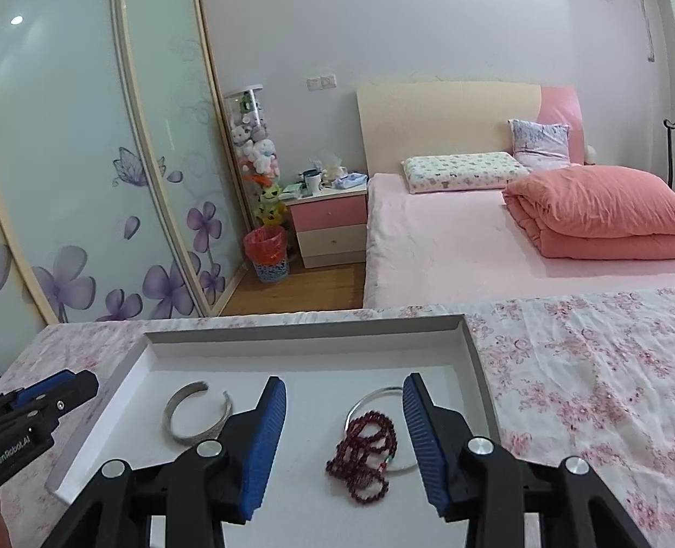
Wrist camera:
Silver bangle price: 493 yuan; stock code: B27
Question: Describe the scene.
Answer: A bedroom is seen from behind a white tray holding some jewelry, with black and blue gripper fingers in front of it. Behind the tray are a bed with pink bedding, a nightstand and a bin. Sliding doors decorated with purple flowers are on the left.

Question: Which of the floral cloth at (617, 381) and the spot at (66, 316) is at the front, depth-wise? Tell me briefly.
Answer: the floral cloth at (617, 381)

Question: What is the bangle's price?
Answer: The silver bangle's price is 493 yuan.

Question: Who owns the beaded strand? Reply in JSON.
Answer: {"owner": null, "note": "cannot tell from the photo"}

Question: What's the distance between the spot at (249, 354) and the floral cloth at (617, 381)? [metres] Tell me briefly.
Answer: Looks like 0.332 m.

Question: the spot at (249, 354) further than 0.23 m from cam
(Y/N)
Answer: Y

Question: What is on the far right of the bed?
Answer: A folded pink quilt

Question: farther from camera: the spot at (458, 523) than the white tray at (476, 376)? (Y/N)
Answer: N

